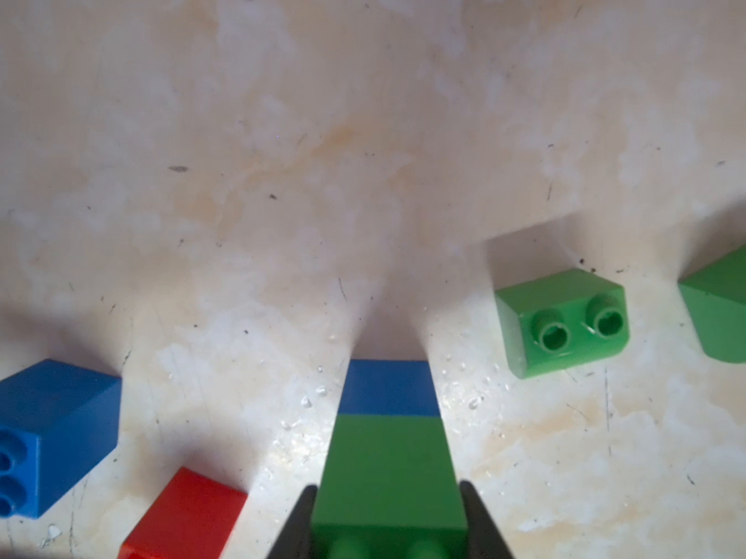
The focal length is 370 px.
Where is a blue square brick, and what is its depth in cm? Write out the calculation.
Location: (388, 386)
Edge pixels: (343, 386), (434, 389)
Size in pixels = √((434 − 343)² + (389 − 386)²) = 91 px
Physical size ≈ 3.0 cm
Distance = focal length × physical size / size in pixels = 370 × 3.0 / 91 = 12.2 cm
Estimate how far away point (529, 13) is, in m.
0.118
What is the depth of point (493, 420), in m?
0.152
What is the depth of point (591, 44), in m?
0.120
